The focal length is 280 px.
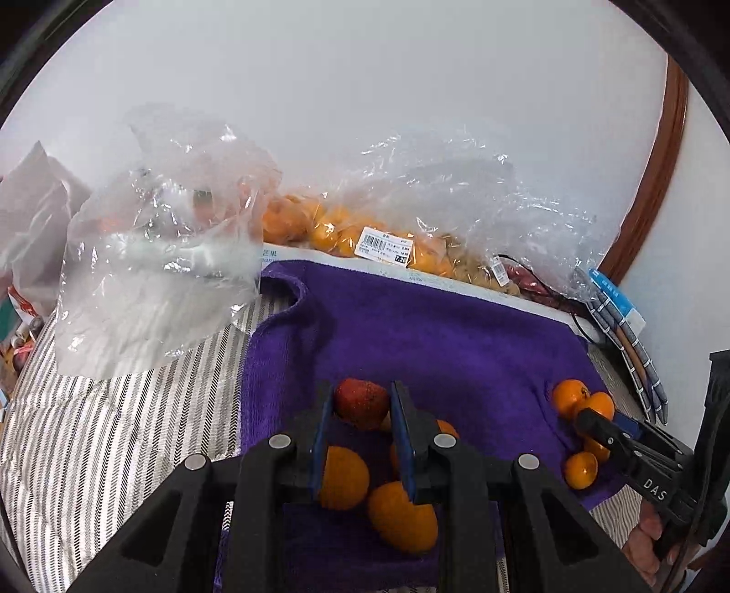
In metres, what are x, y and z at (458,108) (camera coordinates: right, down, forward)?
(0.132, -0.280, 0.283)

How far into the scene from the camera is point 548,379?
238 mm

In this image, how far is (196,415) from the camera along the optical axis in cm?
13.9

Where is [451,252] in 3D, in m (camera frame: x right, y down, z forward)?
(0.114, -0.081, 0.334)

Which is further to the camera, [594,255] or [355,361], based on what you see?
[594,255]

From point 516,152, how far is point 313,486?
476mm

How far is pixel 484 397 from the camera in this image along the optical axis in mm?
208

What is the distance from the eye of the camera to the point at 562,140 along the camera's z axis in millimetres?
313

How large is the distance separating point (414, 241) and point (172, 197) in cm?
24.3

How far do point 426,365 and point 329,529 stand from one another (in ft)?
0.47

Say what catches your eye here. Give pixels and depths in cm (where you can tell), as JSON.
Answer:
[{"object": "small red lychee-like fruit", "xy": [361, 402], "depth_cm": 11.0}, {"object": "purple towel", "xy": [434, 329], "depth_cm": 24.6}, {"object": "loose empty bag", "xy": [154, 269]}, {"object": "striped bedding", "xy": [114, 433]}]

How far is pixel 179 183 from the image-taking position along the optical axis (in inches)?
5.85

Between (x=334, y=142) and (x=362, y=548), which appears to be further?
(x=334, y=142)

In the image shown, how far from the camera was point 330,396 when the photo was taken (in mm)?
108

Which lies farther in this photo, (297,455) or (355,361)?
(355,361)

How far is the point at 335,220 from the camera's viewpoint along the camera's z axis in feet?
0.99

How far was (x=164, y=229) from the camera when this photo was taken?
0.14 meters

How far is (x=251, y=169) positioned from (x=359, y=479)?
0.768ft
